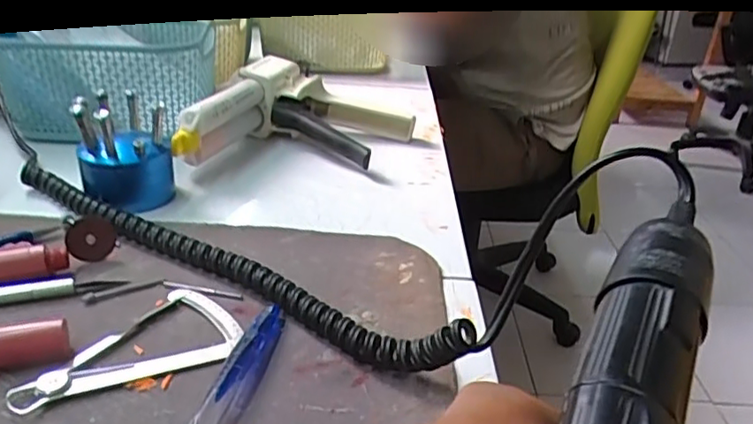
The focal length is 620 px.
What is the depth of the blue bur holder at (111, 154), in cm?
41.3
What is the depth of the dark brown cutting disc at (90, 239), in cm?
34.6
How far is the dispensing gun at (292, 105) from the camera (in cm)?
51.6
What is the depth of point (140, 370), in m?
0.283
